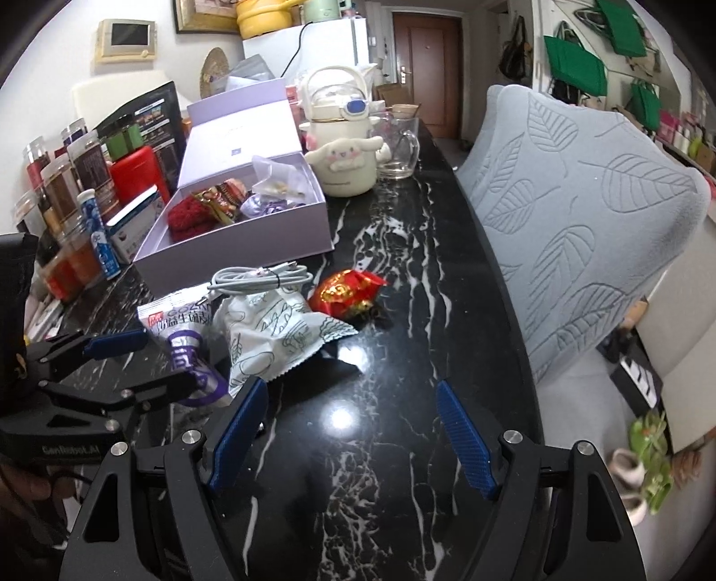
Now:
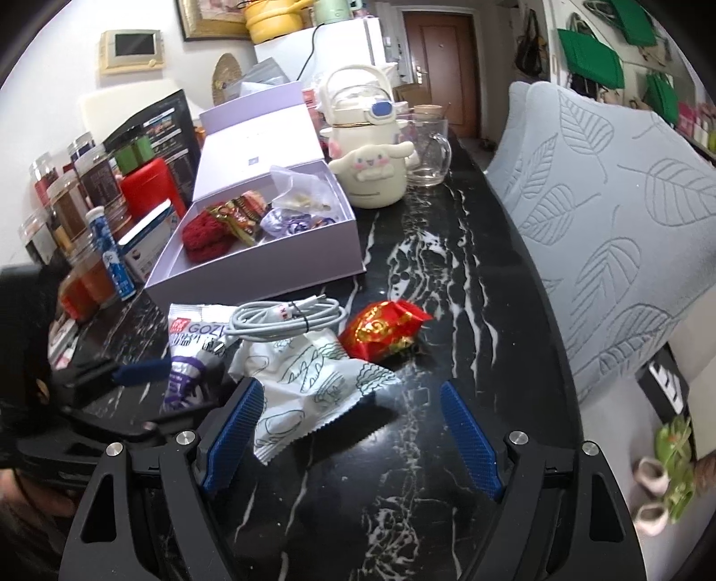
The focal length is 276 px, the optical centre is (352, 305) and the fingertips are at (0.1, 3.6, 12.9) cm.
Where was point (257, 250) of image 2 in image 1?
[236, 228]
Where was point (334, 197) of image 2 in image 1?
[309, 185]
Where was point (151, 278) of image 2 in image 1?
[138, 254]
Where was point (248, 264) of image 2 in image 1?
[227, 241]
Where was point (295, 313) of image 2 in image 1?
[269, 274]
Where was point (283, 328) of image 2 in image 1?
[257, 282]
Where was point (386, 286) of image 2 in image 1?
[351, 262]
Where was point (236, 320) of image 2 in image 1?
[218, 278]
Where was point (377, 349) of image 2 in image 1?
[340, 309]
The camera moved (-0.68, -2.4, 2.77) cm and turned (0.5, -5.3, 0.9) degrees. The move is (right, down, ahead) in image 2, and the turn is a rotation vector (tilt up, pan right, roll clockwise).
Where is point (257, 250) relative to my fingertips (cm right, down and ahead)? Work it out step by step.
Match in image 1: (236, 228)
Lens distortion: too large to triangulate
Depth by eye ≈ 22.7 cm
Right of the camera ≈ -8.2 cm
Down from the camera ≈ -4.7 cm
From the fingertips = (right, down, depth) - fingertips = (-8.2, -4.7, 22.7) - (0.1, 3.6, 12.9) = (-8.3, -8.3, 9.8) cm
If I closed now, would that point be between the fingertips? no
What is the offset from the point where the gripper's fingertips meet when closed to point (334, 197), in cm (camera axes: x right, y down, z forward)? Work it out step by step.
Match in image 1: (309, 185)
Lens distortion: small
With the camera's turn undone = (309, 185) rotated by (-0.5, 5.3, -0.9) degrees = (333, 190)
Parallax in y = 190 - 197 = -7 px, too small to triangulate
Depth by eye ≈ 32.5 cm
Right of the camera ≈ -2.2 cm
Down from the camera ≈ -13.4 cm
From the fingertips = (right, down, depth) - fingertips = (-2.2, -13.4, 32.5) - (0.1, 3.6, 12.9) = (-2.3, -17.0, 19.6) cm
If I closed now, would that point be between the fingertips? no
